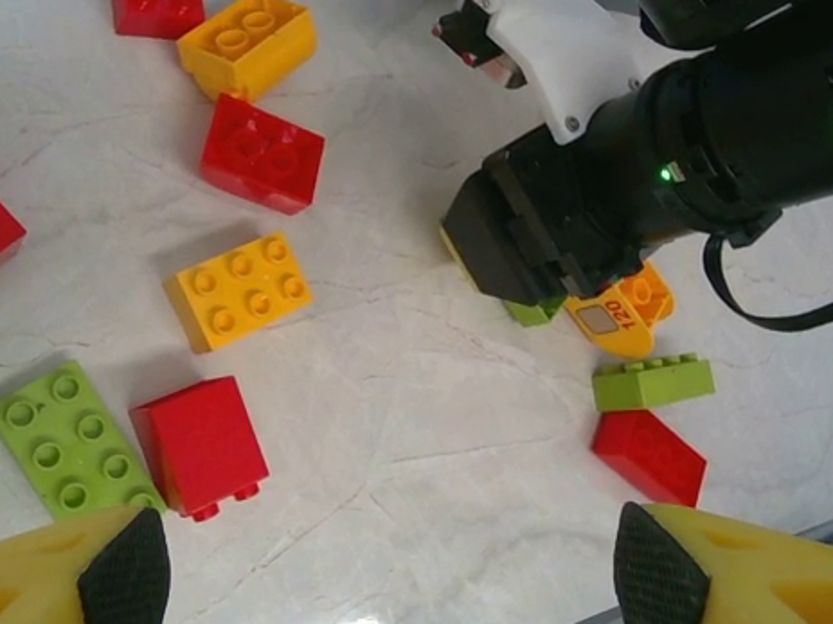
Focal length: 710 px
If a tool must reach the green brick at pixel (652, 378) from the side not facing the red block at pixel (202, 445), is that left or right, from the camera's view?

right

Which side of the red block at pixel (202, 445), left or right in the image, would need padding to protect it from a sideways knock against the green brick at pixel (652, 378)?

right

